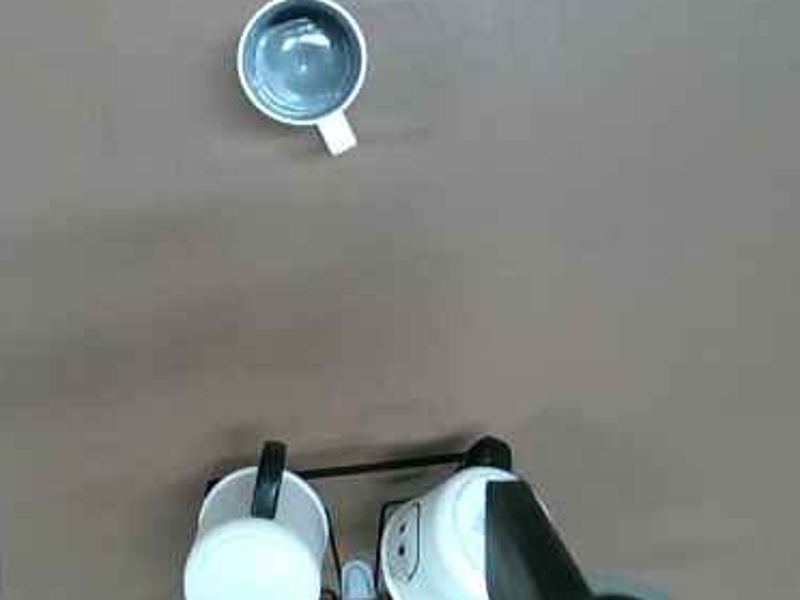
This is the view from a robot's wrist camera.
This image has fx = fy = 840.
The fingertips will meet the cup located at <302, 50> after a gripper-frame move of 0.019 m right, 0.111 m up and 0.428 m forward.
